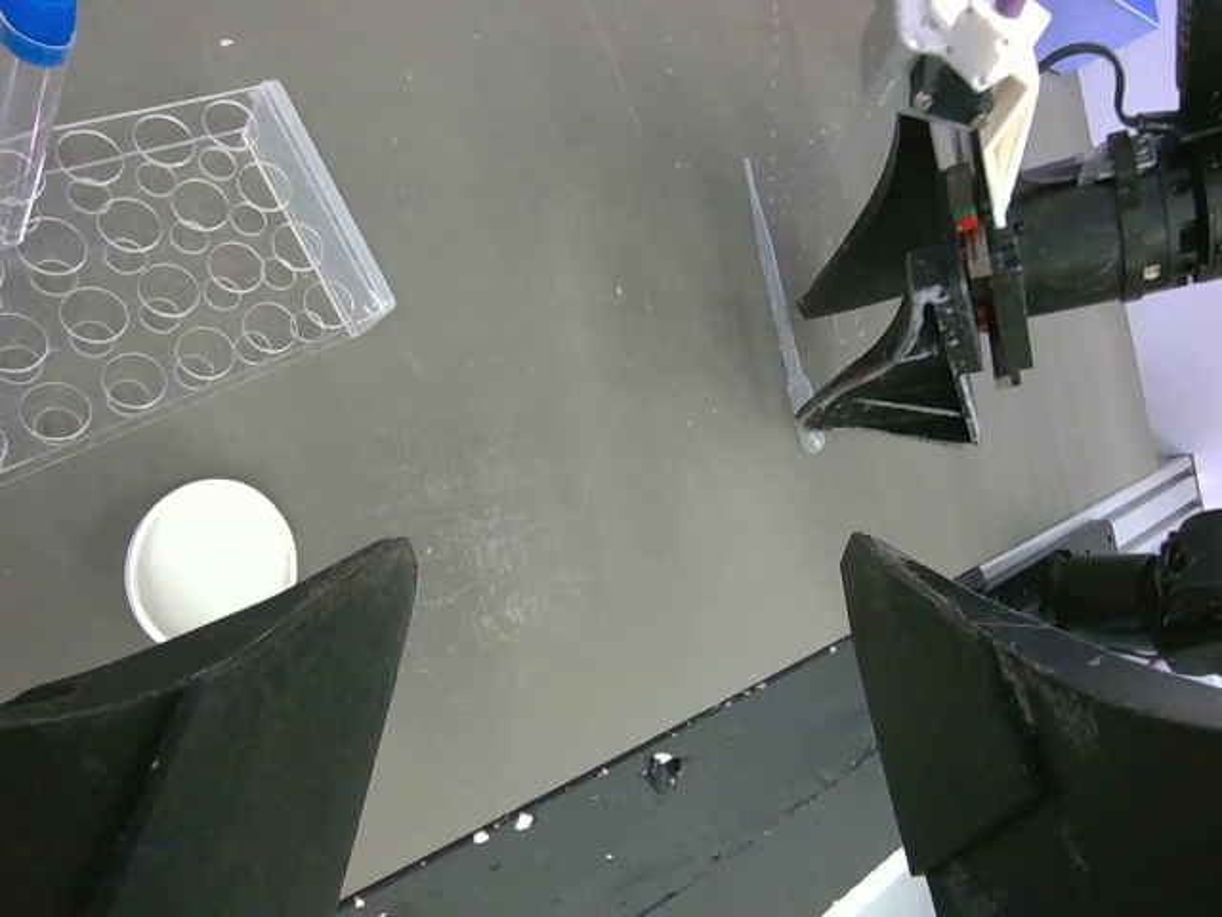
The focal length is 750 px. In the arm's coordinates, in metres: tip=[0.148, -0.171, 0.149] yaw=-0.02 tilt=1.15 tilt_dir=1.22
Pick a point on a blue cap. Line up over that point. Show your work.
Blue cap: at (44, 42)
Spot straight below the gripper: (397, 569)
Error right in the picture ≈ -0.106 m
Error up in the picture ≈ 0.105 m
Picture right, in the arm's axes = (cos(yaw), sin(yaw)) = (cos(-0.02), sin(-0.02)) = (1.000, -0.020)
Picture up, in the arm's axes = (-sin(yaw), cos(yaw)) = (0.020, 1.000)
Move = error right * picture right + error up * picture up = -0.106 * (1.000, -0.020) + 0.105 * (0.020, 1.000) = (-0.104, 0.107) m
Goal = tip + move = (0.148, -0.171) + (-0.104, 0.107) = (0.044, -0.064) m
Length of the move = sqrt((-0.104)^2 + 0.107^2) = 0.149 m
Lined up already (within 0.02 m)? 0.149 >= 0.02, so no
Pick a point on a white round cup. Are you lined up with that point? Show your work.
White round cup: at (214, 549)
Spot straight below the gripper: (397, 569)
Error right in the picture ≈ -0.059 m
Error up in the picture ≈ 0.004 m
Picture right, in the arm's axes = (cos(yaw), sin(yaw)) = (cos(-0.02), sin(-0.02)) = (1.000, -0.020)
Picture up, in the arm's axes = (-sin(yaw), cos(yaw)) = (0.020, 1.000)
Move = error right * picture right + error up * picture up = -0.059 * (1.000, -0.020) + 0.004 * (0.020, 1.000) = (-0.059, 0.005) m
Goal = tip + move = (0.148, -0.171) + (-0.059, 0.005) = (0.089, -0.166) m
Length of the move = sqrt((-0.059)^2 + 0.005^2) = 0.059 m
Lined up (within 0.02 m)? 0.059 >= 0.02, so no
